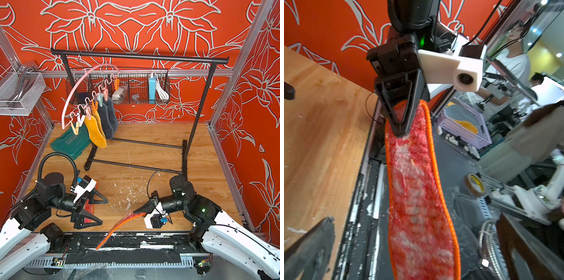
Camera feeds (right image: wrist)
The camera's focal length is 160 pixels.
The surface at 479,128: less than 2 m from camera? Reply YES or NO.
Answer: YES.
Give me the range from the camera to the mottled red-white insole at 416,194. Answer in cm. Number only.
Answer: 17.0
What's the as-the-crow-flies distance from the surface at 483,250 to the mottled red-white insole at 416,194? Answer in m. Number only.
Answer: 0.408
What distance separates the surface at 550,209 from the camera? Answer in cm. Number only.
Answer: 75.2
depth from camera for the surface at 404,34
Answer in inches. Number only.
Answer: 8.5
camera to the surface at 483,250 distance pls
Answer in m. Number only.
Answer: 0.458
